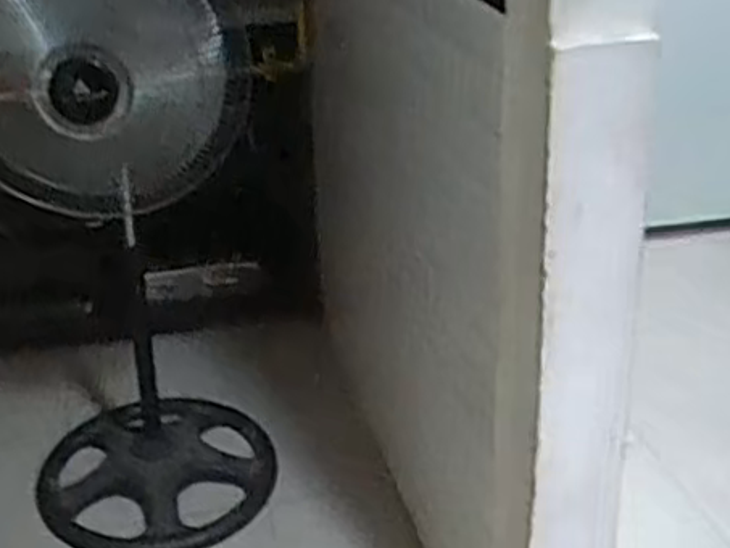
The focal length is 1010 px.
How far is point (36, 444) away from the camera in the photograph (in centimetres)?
197.7

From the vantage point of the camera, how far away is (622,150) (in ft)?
3.677

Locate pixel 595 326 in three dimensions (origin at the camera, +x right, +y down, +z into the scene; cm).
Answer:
(27.3, 6.2, 124.5)

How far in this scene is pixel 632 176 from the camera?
1170mm

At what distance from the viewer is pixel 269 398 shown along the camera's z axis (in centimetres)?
217.4

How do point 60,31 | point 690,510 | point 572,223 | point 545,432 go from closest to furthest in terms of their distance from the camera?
point 572,223 < point 545,432 < point 60,31 < point 690,510

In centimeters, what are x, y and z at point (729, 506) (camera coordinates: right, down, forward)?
(64.4, 41.3, 189.7)

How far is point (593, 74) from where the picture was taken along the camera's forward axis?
1.000m

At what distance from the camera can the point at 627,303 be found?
1280 mm

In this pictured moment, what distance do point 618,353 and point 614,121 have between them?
33.4cm

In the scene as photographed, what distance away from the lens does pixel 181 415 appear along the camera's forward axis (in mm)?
2145

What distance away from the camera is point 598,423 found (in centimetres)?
130.2

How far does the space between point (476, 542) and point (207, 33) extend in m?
0.874

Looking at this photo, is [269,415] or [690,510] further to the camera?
[269,415]

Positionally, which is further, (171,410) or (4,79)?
(171,410)

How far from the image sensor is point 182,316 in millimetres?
2442

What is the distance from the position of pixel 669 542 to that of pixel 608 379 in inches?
27.52

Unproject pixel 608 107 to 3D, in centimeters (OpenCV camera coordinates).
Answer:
(24.6, -17.1, 105.3)

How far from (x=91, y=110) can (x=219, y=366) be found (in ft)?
3.243

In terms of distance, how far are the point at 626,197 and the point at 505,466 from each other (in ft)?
1.715

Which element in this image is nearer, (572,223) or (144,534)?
(572,223)

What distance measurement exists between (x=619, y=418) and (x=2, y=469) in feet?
3.975

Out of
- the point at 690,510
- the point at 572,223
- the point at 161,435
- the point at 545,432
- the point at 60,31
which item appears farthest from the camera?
the point at 161,435
